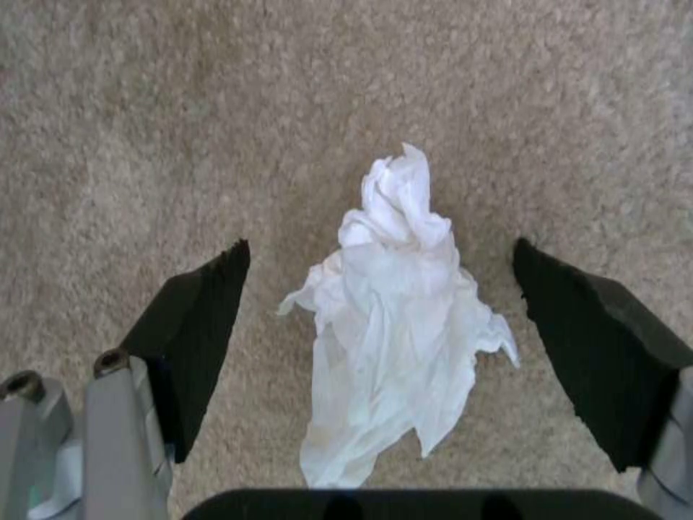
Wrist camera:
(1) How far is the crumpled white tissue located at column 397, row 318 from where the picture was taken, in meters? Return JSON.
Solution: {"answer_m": 0.094}
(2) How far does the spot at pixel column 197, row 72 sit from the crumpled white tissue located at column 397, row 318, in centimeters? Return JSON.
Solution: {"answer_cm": 10.8}
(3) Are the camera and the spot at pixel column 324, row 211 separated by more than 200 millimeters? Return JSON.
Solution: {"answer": false}
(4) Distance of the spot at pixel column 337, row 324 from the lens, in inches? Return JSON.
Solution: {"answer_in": 4.1}
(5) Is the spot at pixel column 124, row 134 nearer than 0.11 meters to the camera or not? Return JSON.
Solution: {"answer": false}
